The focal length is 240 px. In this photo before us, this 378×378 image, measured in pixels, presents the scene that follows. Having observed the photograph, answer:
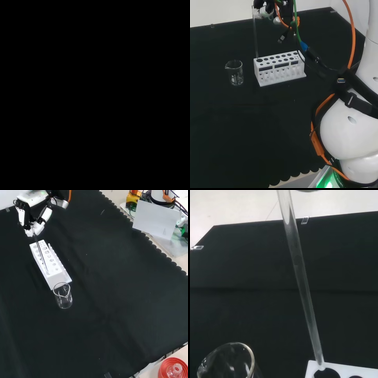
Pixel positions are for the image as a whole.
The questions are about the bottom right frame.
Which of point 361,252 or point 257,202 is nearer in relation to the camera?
point 361,252

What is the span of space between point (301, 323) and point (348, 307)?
0.092 meters

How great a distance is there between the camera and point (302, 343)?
40.4 centimetres

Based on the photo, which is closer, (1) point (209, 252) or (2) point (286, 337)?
(2) point (286, 337)

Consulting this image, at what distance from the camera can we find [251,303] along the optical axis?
0.512 metres

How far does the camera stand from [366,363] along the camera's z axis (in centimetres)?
35.6

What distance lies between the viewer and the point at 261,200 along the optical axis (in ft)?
10.128

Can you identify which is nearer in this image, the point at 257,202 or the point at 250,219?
the point at 250,219

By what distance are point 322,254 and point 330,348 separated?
275 mm

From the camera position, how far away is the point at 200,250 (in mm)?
759

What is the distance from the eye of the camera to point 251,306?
0.504 m

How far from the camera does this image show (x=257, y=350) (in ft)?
1.356

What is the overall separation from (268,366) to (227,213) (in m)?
2.868

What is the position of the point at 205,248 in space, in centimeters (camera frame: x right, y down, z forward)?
(-24.9, -11.3, 75.9)

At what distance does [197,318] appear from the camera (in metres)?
0.510

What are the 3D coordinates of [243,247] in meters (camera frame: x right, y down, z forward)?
(-0.120, -0.110, 0.713)

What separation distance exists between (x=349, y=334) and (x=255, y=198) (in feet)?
9.994

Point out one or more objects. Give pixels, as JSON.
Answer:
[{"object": "rod", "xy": [299, 273]}, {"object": "rack", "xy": [357, 373]}]
